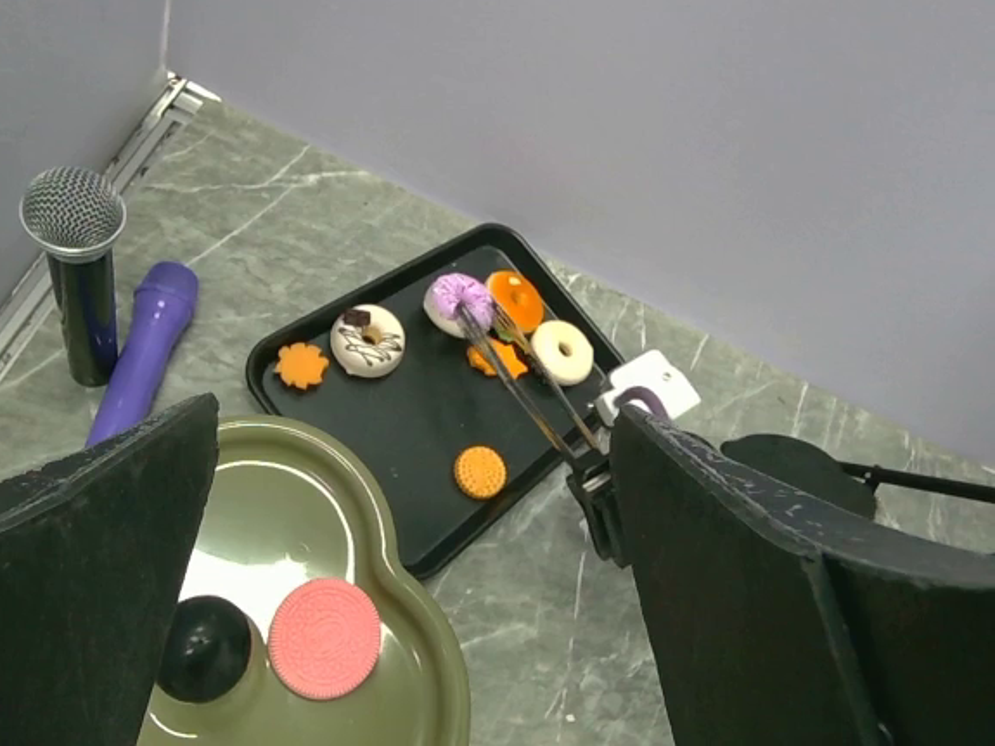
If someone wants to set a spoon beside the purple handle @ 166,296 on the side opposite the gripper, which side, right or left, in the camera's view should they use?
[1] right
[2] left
[2] left
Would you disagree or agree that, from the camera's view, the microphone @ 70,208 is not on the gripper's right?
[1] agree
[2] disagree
[1] agree
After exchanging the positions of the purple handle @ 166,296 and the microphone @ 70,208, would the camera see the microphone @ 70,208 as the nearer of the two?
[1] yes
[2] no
[2] no
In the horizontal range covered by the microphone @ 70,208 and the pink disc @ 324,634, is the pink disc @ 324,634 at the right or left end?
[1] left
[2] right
[2] right
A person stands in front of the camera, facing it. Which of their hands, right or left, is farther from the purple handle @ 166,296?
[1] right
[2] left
[2] left
